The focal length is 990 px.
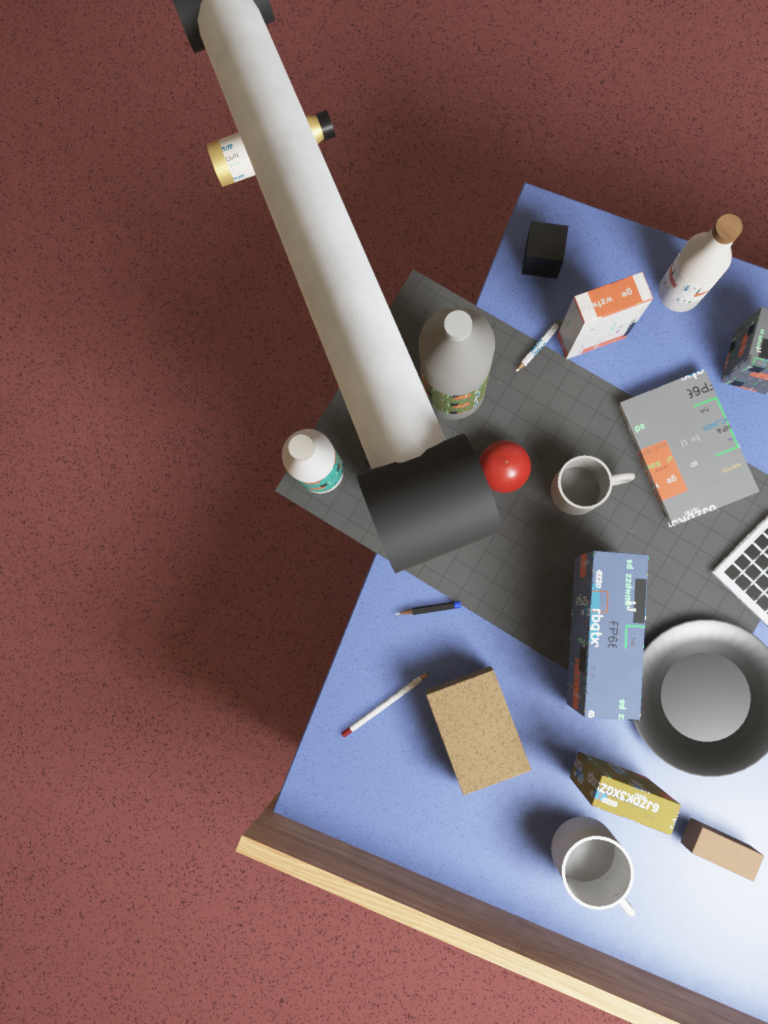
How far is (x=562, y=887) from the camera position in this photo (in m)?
1.30

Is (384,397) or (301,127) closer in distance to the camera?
(384,397)

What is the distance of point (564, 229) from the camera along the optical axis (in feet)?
4.30

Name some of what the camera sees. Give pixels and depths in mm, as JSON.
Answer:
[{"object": "box", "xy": [477, 730], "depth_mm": 1242}, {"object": "pencil", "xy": [540, 343], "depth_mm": 1359}]

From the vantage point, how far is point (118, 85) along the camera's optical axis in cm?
208.3

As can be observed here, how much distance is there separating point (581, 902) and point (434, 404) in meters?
0.65

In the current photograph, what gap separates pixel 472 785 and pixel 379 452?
72.4 cm

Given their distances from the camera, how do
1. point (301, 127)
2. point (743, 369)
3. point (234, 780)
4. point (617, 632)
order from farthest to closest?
point (234, 780)
point (743, 369)
point (617, 632)
point (301, 127)

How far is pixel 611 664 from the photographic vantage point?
3.813 ft

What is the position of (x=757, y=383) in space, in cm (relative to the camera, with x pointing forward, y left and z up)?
(131.0, -49.6, 17.1)

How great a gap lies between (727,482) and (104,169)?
4.770 ft

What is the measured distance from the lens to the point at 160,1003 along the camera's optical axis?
1894mm

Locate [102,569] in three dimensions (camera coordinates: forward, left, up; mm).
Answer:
(1983, 566, -116)

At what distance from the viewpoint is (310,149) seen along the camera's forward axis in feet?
2.39

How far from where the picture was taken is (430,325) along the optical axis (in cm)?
112.2

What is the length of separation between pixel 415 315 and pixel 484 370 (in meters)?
0.28

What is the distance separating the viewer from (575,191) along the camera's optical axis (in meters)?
2.01
